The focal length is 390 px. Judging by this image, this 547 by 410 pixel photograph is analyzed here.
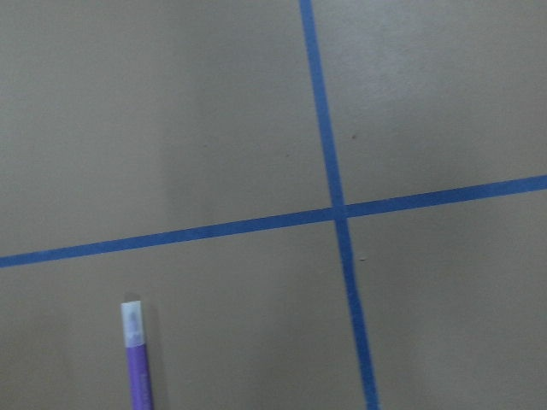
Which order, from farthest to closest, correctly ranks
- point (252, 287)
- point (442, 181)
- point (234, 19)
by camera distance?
point (234, 19) → point (252, 287) → point (442, 181)

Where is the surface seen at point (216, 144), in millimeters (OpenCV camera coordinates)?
(-48, -50, 333)

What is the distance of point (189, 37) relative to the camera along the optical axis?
1.136 ft

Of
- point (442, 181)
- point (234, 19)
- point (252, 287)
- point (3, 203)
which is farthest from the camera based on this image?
point (3, 203)

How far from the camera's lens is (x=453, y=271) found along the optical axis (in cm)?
28.8

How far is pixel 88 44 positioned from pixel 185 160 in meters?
0.15

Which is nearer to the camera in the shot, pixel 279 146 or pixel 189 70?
pixel 279 146

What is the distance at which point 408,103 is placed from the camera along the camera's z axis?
304 mm

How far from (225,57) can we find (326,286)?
20.9 centimetres

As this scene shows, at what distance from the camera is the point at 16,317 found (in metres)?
0.36

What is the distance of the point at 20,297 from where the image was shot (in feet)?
1.18

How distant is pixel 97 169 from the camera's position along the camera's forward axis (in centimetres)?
35.4

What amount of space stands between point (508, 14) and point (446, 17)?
44mm

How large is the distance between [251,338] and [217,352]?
3.1 cm

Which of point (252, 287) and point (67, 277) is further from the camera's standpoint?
point (67, 277)

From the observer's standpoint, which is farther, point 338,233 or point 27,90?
point 27,90

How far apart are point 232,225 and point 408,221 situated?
0.14 metres

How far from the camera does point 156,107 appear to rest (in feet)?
1.14

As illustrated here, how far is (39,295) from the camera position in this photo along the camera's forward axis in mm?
356

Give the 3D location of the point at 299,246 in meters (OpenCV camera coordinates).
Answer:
(0.021, 0.034, 0.312)

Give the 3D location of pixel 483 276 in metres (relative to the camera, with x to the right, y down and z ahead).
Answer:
(0.151, 0.052, 0.284)

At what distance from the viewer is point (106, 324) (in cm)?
34.0

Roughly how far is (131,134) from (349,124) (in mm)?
190
